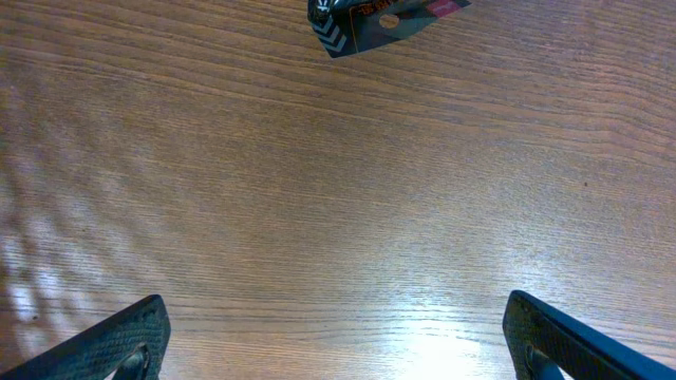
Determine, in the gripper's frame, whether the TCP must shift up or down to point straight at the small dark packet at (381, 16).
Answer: You'd move up.
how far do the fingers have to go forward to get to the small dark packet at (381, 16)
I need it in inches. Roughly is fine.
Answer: Something like 5 inches.
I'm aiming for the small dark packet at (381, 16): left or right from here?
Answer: I'm going with right.
